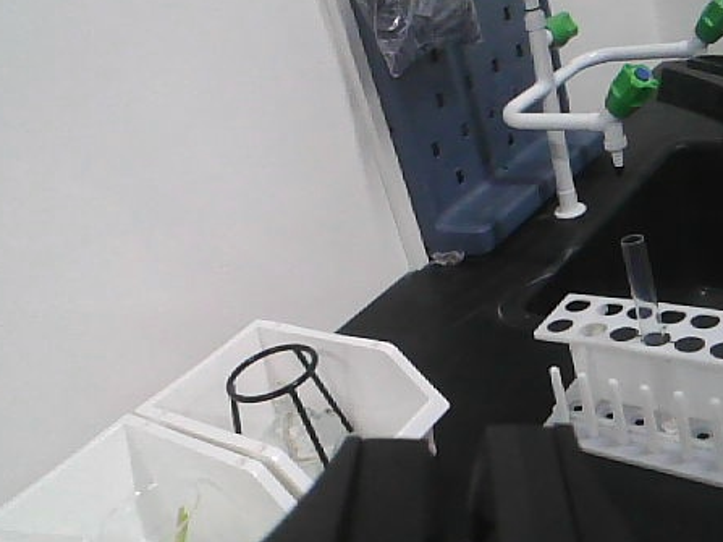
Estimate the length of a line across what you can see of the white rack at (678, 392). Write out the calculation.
Actual span ~ 13.8 cm
Opposite edges: (666, 471), (692, 306)
Span in pixels = sqrt((692 - 666)**2 + (471 - 306)**2) = 167 px
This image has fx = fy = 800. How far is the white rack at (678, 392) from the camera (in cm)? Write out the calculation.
Depth = focal length * actual span / span in pixels = 800 * 13.8 / 167 = 66.1 cm
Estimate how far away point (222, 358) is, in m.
0.79
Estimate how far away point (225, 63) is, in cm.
84.1
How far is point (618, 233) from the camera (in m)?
1.10
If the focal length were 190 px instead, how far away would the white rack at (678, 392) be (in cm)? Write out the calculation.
Depth = focal length * actual span / span in pixels = 190 * 13.8 / 167 = 15.7 cm
